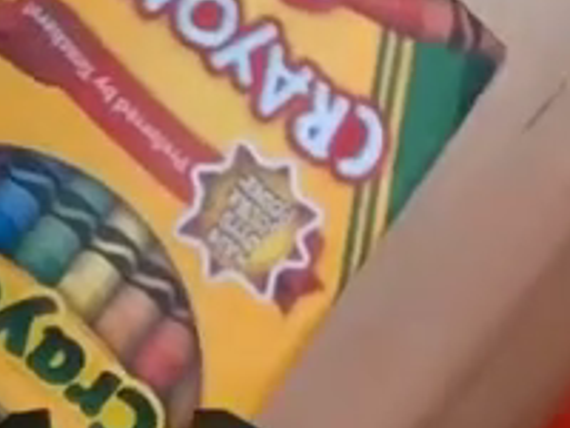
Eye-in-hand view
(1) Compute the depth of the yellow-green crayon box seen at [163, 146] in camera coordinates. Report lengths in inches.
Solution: Approximately 5.3 in.
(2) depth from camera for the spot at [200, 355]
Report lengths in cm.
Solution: It's 13.3 cm away.
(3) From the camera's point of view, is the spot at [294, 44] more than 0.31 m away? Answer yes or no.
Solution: No
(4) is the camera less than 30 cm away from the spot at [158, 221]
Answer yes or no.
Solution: Yes
